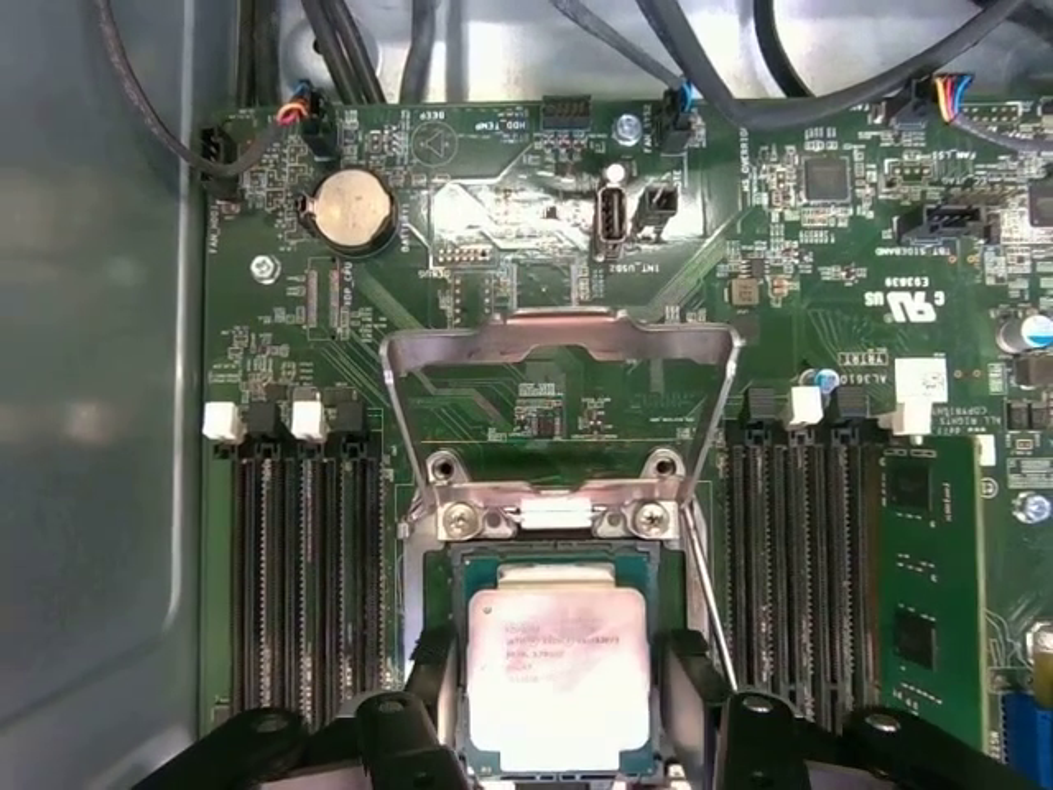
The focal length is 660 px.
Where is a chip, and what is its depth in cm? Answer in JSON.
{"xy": [828, 185], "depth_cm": 16.8}
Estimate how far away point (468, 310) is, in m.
0.168
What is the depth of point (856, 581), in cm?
15.9
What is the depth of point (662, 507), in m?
0.161
